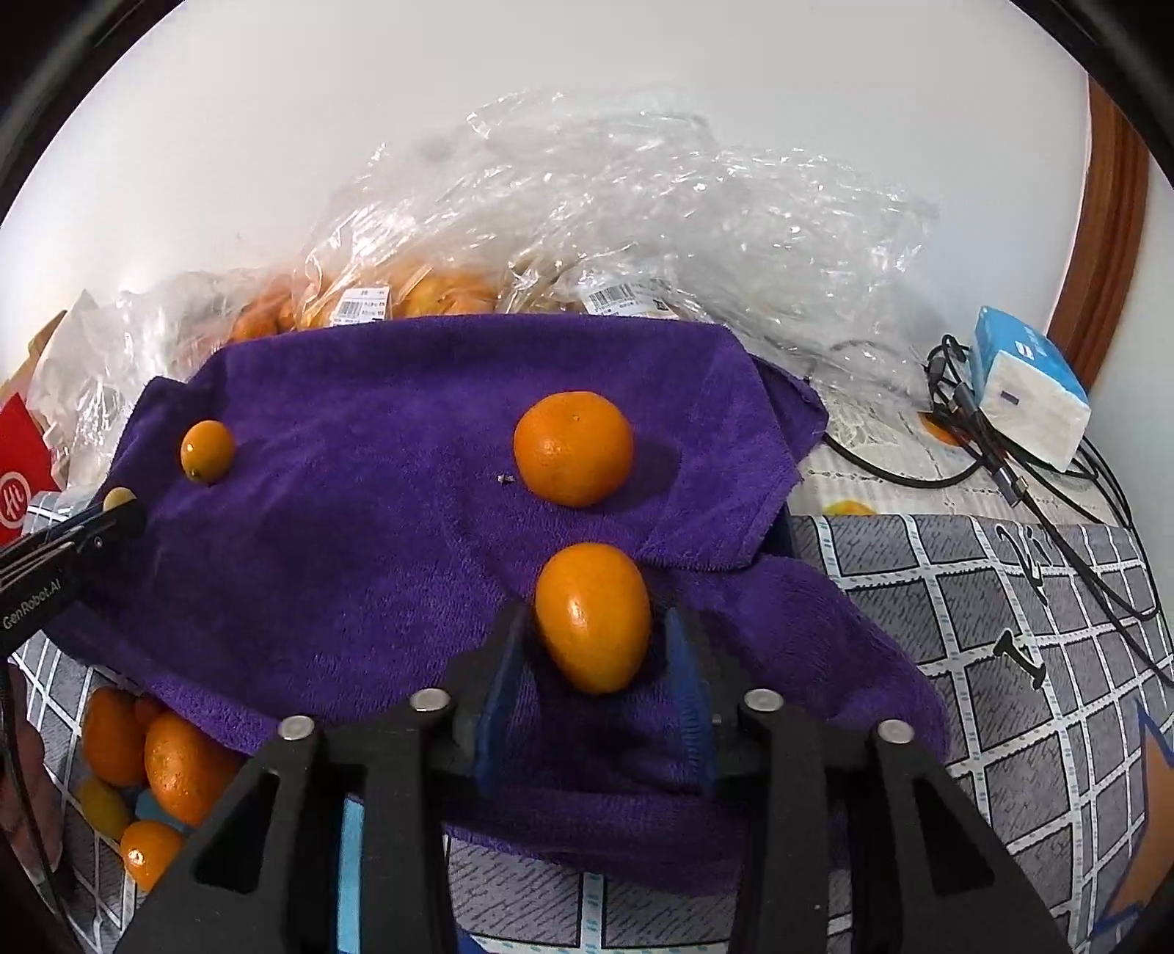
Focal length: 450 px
Prompt: Is the left half of the image free of the part of the purple towel at [352, 557]?
1: no
2: yes
Response: 1

Prompt: If this photo were printed on thin paper and viewed from the front, which side would the purple towel at [352, 557] be on, right or left?
1: right
2: left
Response: 2

